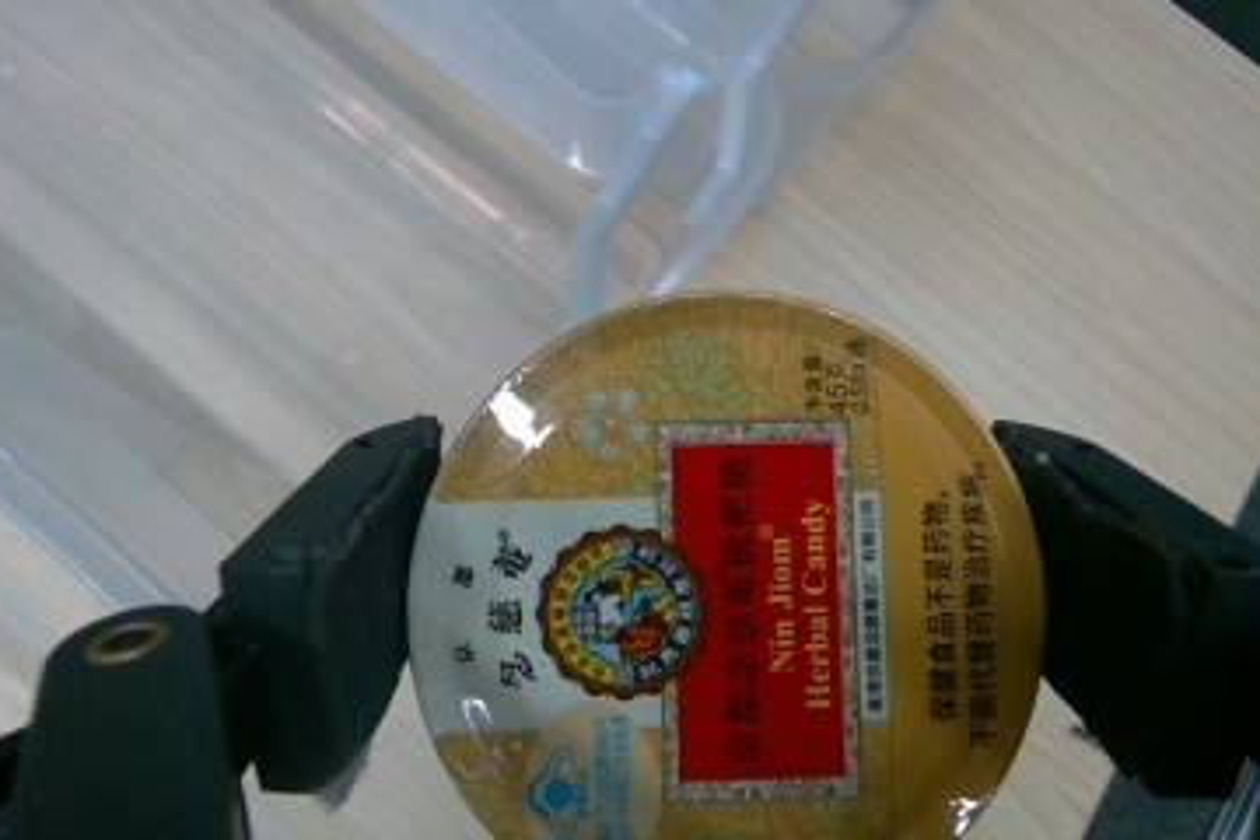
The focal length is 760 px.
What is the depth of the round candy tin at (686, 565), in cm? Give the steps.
Actual size ≈ 5.8 cm
Endpoints: (418, 565), (1037, 565)
Size in pixels = 1037 - 418 = 619 px
Depth = focal length × actual size / size in pixels = 760 × 5.8 / 619 = 7.1 cm
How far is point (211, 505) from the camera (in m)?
0.24
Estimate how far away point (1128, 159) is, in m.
0.34
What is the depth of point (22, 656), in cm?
21.9
